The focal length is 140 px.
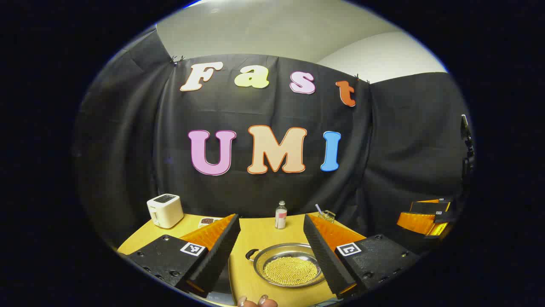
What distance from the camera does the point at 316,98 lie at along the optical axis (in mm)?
817

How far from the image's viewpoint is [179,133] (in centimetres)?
73.7

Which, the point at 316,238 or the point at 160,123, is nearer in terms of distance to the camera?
the point at 316,238

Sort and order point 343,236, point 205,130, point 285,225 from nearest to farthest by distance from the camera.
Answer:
1. point 343,236
2. point 285,225
3. point 205,130

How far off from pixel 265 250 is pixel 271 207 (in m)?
0.45

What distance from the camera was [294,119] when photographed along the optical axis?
0.81 meters

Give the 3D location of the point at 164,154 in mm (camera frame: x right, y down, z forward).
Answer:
(-731, -11, 712)

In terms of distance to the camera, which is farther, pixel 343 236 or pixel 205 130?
pixel 205 130

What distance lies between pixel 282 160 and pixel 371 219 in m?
0.88

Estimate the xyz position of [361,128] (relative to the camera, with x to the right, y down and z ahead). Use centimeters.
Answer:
(65.0, -23.2, 81.4)

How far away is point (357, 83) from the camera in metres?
0.82

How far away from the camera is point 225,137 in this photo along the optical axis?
2.522 ft

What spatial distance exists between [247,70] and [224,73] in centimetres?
16.9

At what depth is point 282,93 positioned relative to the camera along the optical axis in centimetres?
80.2

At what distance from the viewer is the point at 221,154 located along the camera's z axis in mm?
770

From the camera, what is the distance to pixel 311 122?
2.686 feet

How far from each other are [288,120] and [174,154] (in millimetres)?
786

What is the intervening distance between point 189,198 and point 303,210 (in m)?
0.79

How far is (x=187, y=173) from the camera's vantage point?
2.477 ft

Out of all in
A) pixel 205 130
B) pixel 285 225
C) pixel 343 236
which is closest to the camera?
pixel 343 236

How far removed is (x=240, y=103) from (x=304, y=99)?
418 millimetres

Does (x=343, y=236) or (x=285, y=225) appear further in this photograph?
(x=285, y=225)

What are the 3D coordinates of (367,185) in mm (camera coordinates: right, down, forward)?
(714, 244, 814)
